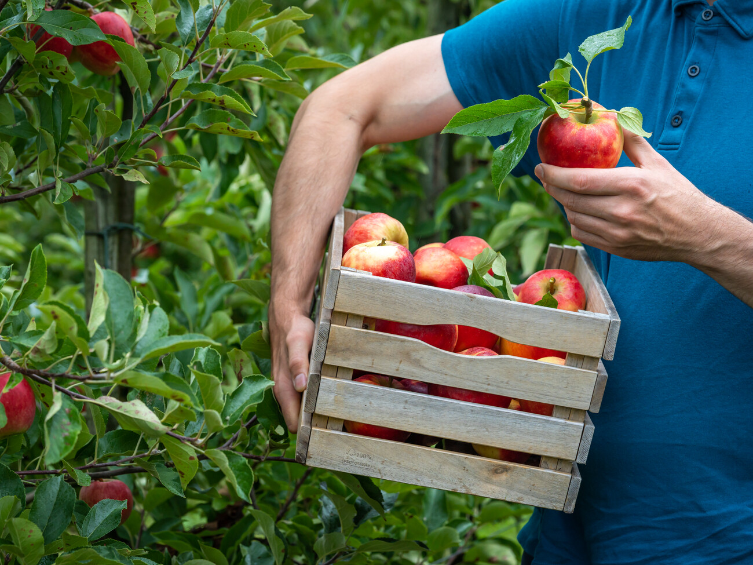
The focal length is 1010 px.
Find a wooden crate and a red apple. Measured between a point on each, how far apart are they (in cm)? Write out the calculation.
Wooden crate: pixel (461, 372), depth ≈ 92.1 cm
Red apple: pixel (580, 139), depth ≈ 91.8 cm
Difference in the image plane ≈ 23.7 cm
Depth difference = 92.1 - 91.8 = 0.3 cm
Distance = √(difference in the image plane² + depth difference²) = √(23.7² + 0.3²) = 23.7 cm
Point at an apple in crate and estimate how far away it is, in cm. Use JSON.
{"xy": [422, 332], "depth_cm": 95.2}
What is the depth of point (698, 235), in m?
0.930
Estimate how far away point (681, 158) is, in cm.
105.7
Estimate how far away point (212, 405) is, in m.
0.850
